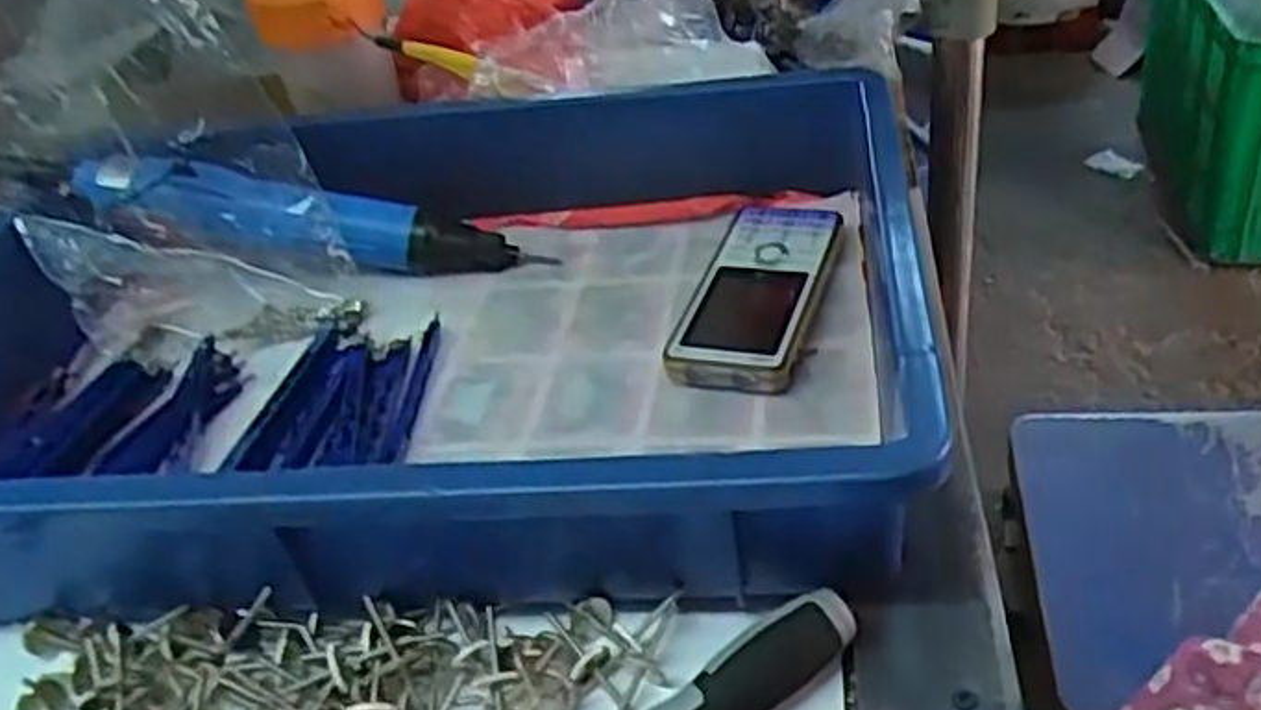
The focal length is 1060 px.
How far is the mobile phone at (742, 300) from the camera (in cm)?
49.1
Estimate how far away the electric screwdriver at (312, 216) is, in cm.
53.4
